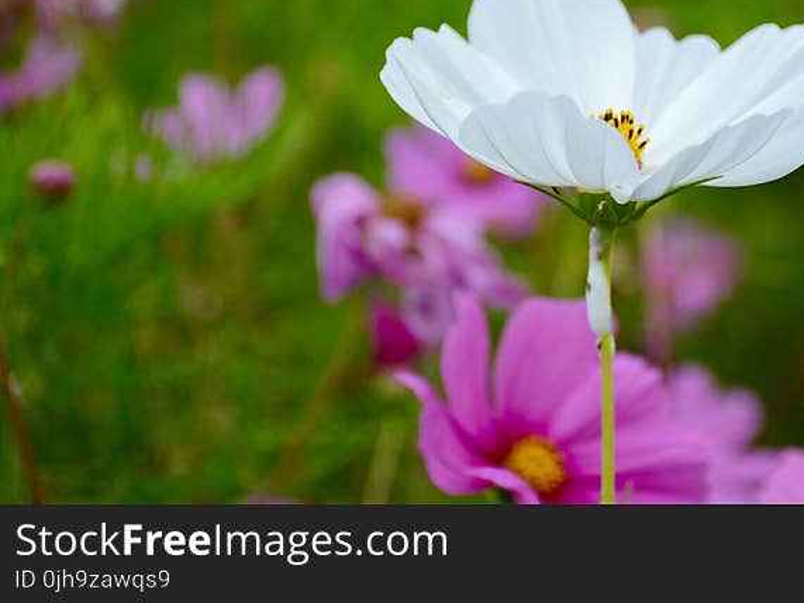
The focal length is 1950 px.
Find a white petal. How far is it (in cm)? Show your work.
Location: (549, 145)
Edges: (463, 121), (635, 169)
Size in pixels = √((635 − 463)² + (169 − 121)²) = 179 px
Physical size ≈ 2.7 cm
Distance = focal length × physical size / size in pixels = 1950 × 2.7 / 179 = 29.4 cm
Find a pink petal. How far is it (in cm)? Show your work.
Location: (469, 371)
Edges: (462, 296), (475, 441)
Size in pixels = √((475 − 462)² + (441 − 296)²) = 146 px
Physical size ≈ 2.7 cm
Distance = focal length × physical size / size in pixels = 1950 × 2.7 / 146 = 36.1 cm
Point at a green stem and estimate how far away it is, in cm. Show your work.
Location: (606, 351)
Edges: (597, 227), (611, 503)
Size in pixels = √((611 − 597)² + (503 − 227)²) = 276 px
Physical size ≈ 4.1 cm
Distance = focal length × physical size / size in pixels = 1950 × 4.1 / 276 = 29.0 cm
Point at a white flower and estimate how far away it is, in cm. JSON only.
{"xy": [617, 93], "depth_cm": 34.3}
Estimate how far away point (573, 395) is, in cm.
37.1
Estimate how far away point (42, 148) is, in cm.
44.5
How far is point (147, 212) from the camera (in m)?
0.446
